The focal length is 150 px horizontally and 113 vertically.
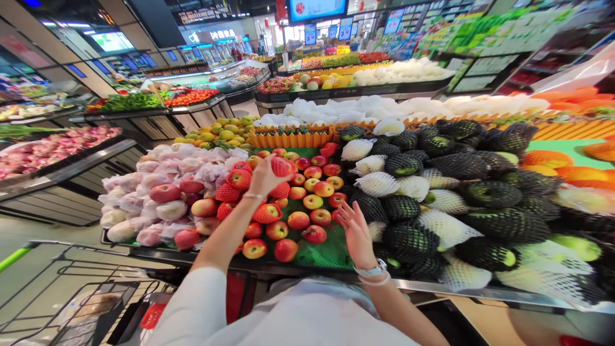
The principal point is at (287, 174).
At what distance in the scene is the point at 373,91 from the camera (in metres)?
2.10

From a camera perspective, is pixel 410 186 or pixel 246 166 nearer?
pixel 410 186

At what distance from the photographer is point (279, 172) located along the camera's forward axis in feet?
1.21

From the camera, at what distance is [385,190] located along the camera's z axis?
444 millimetres

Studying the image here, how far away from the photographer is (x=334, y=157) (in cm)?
71.2

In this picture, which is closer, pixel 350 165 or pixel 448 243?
pixel 448 243

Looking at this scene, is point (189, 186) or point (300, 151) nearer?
point (189, 186)

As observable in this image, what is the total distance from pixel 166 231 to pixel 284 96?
2533 millimetres

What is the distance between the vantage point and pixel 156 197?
52.5cm

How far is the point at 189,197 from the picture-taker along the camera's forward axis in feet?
1.91

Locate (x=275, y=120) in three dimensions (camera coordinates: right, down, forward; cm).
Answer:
(-7.1, -44.3, 93.0)

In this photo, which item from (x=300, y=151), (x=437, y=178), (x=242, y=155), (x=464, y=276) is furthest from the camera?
(x=300, y=151)

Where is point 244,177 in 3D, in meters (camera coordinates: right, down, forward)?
(-0.141, 0.010, 0.502)

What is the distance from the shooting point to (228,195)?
50.7cm

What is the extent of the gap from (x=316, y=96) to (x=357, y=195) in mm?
2456

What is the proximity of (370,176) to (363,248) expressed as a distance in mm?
274

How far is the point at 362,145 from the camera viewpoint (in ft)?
1.78

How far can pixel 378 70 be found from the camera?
2067mm

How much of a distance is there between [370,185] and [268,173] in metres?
0.31

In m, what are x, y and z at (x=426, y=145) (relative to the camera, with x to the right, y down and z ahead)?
(0.468, -0.134, 0.506)

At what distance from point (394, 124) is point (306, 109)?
0.51 meters

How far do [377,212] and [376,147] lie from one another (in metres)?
0.29

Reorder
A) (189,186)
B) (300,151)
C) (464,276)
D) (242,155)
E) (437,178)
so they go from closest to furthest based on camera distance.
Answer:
(464,276) → (437,178) → (189,186) → (242,155) → (300,151)
